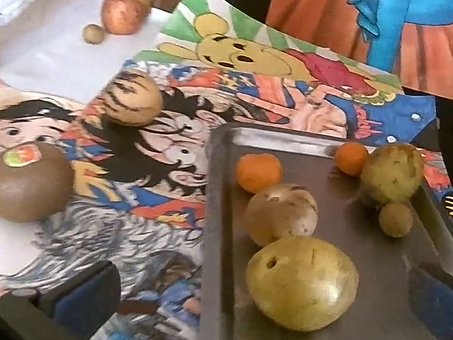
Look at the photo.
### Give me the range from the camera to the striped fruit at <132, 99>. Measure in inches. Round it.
The camera is 15 in from the striped fruit at <132, 99>.

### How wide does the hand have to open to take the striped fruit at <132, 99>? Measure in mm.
Close to 51 mm.

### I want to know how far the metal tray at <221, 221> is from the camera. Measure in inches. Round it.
Roughly 12 in from the viewpoint.

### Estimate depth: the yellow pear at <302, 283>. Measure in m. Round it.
0.23 m from the camera.

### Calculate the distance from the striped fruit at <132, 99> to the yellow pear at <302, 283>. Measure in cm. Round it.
That's roughly 23 cm.

